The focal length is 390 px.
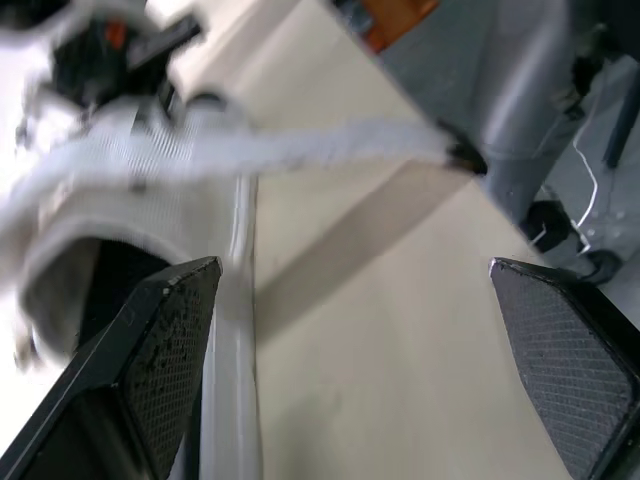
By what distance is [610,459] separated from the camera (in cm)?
6.2

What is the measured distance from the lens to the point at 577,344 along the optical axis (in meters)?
0.065

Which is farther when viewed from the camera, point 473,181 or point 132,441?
point 473,181

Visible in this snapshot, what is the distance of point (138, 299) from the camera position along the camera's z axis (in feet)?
0.223

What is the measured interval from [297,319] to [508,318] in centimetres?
8.2

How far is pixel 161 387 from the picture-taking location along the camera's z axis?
66 mm

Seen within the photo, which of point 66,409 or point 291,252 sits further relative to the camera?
point 291,252

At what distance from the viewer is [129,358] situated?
5.7 centimetres

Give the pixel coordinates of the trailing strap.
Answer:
[300,151]

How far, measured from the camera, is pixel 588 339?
0.063 meters

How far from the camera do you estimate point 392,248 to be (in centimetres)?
14.6

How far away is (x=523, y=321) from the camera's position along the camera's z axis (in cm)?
8.5

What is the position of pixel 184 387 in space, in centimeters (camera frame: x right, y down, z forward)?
(-2.7, 2.9, 7.7)

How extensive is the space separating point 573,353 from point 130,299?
0.253 ft

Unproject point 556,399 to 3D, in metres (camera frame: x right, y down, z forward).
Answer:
(0.044, 0.030, 0.073)

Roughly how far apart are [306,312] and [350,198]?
5.2 centimetres
